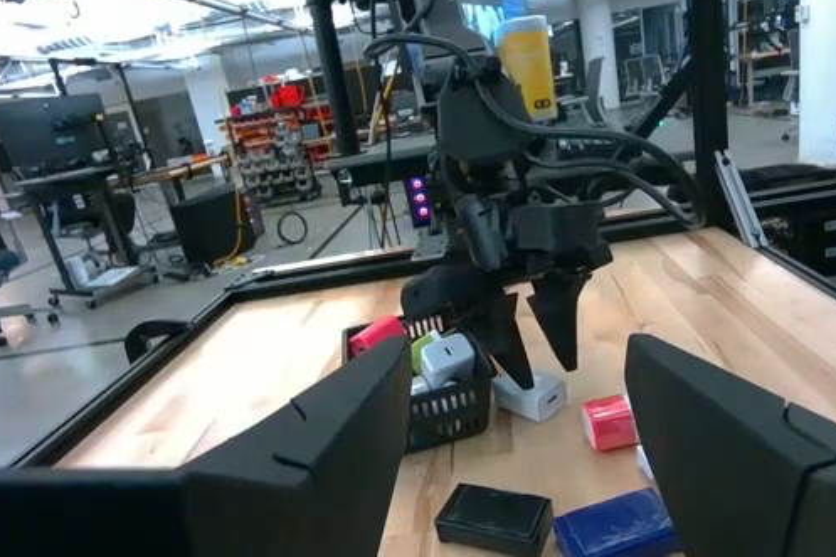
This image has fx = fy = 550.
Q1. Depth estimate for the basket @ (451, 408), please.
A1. 39.1cm

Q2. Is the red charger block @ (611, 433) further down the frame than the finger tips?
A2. yes

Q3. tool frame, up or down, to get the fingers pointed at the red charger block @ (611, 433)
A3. down

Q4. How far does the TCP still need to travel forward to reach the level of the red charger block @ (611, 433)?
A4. 20.3cm

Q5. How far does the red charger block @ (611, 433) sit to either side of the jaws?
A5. 8.1cm right

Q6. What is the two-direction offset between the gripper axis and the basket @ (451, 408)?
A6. 2.6cm left, then 17.8cm down

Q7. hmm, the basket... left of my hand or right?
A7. left

